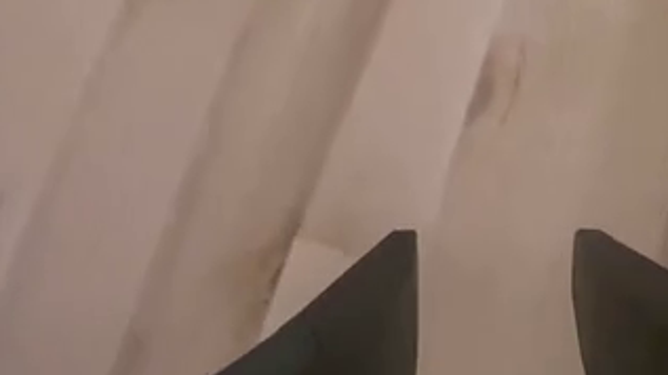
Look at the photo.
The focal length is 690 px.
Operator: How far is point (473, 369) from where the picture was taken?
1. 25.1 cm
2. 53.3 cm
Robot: 1.
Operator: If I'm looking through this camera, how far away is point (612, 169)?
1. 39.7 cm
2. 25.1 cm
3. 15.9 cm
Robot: 2.
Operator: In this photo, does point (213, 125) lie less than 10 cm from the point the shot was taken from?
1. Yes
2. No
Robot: 2.
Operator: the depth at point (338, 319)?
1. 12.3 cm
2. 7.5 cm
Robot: 2.
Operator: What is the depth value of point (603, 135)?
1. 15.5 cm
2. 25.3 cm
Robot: 2.
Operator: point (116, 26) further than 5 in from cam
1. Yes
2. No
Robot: 1.
